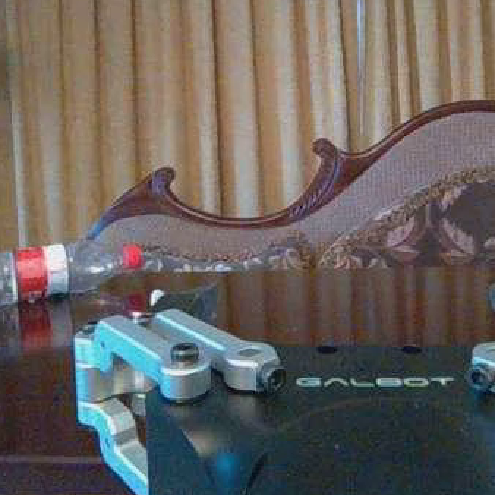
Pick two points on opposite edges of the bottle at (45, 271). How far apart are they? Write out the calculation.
Real span ~ 5.6 cm
Edge pixels: (42, 246), (48, 294)
Span in the image = sqrt((48 - 42)**2 + (294 - 246)**2) = 48 px
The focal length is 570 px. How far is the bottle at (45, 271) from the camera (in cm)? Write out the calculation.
Distance = focal length * real span / span in the image = 570 * 5.6 / 48 = 66.5 cm
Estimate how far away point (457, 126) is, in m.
1.90
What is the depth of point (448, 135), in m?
1.89
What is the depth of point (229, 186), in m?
2.52
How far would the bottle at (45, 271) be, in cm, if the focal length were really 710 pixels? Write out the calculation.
Distance = focal length * real span / span in the image = 710 * 5.6 / 48 = 82.8 cm
